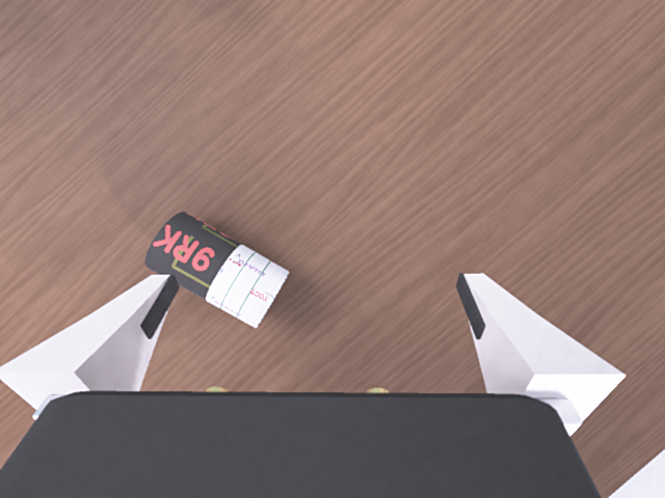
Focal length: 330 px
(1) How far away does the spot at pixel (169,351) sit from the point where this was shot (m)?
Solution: 0.188 metres
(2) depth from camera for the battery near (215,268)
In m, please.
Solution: 0.153 metres
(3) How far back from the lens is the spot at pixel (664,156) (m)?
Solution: 0.193 metres
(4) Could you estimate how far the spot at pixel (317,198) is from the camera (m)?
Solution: 0.185 metres
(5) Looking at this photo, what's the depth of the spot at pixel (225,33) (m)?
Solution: 0.175 metres
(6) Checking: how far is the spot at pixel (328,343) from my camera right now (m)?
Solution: 0.192 metres
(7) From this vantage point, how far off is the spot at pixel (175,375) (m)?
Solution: 0.189 metres
